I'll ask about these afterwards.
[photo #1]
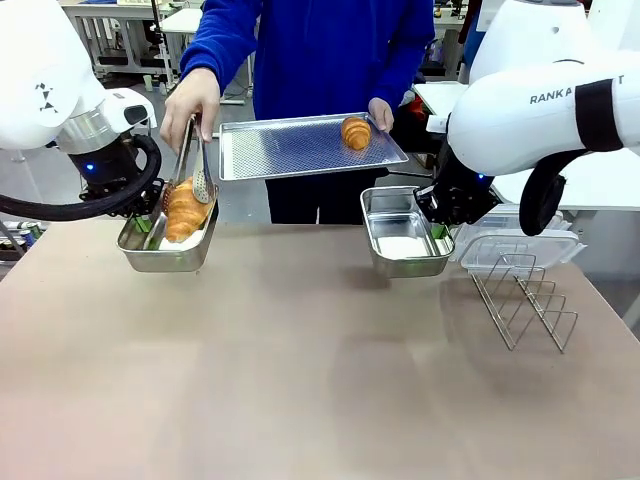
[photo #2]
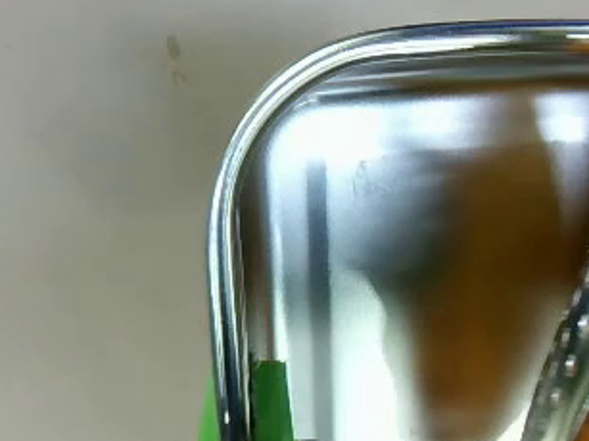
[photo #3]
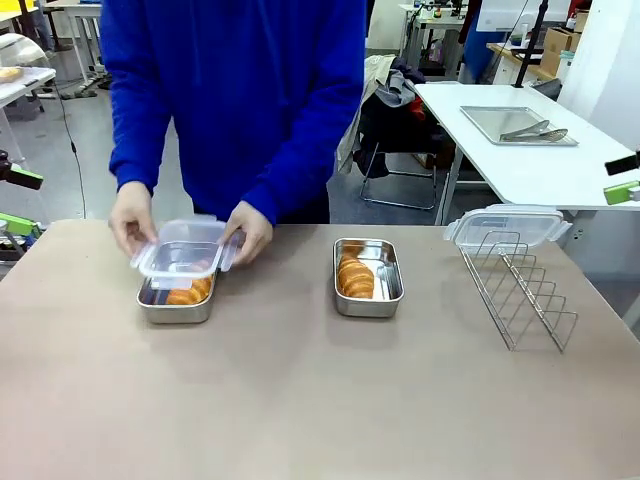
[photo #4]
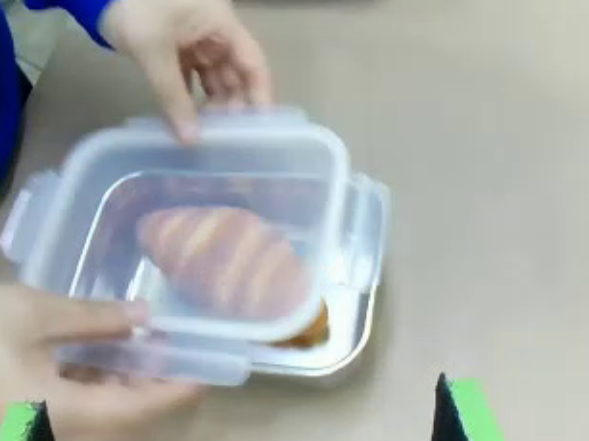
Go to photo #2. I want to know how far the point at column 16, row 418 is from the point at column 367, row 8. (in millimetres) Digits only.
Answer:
258
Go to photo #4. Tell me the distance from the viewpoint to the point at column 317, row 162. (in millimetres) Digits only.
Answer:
403
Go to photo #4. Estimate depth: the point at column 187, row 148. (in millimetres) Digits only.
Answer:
423
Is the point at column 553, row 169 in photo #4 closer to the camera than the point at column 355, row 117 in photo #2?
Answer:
Nope
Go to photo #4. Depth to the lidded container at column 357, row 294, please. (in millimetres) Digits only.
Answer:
401
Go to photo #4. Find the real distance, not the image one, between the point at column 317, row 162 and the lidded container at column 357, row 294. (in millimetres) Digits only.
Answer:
80
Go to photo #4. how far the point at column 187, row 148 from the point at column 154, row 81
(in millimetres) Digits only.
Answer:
46
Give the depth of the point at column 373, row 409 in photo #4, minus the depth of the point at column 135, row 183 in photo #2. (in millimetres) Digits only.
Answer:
97
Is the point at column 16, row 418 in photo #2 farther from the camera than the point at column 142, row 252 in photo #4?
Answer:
Nope
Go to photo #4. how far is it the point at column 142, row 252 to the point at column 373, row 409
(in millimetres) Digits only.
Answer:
173
